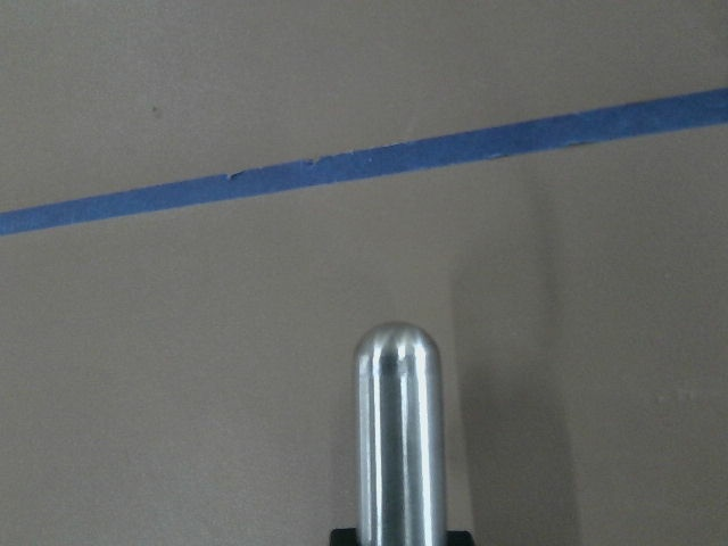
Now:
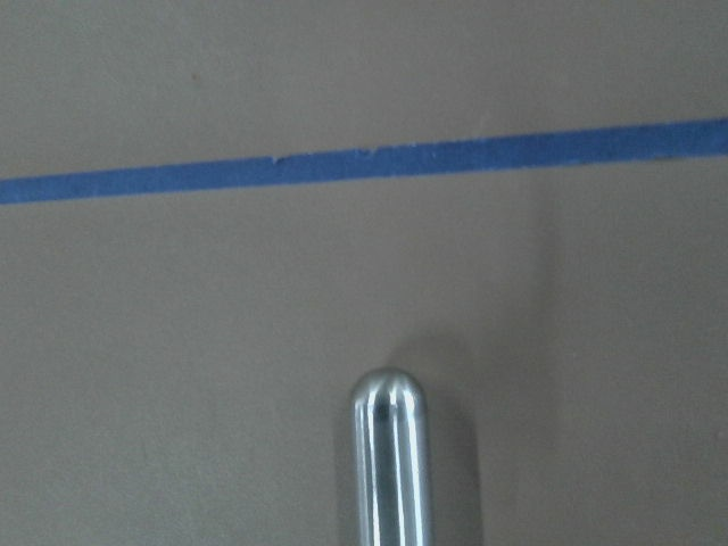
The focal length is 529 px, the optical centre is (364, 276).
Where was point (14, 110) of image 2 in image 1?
out of view
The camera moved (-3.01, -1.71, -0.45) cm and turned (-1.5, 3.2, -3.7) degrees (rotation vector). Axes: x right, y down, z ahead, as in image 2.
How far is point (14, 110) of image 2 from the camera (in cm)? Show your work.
In image 1: out of view, so can't triangulate
Estimated depth ≈ 21.9 cm
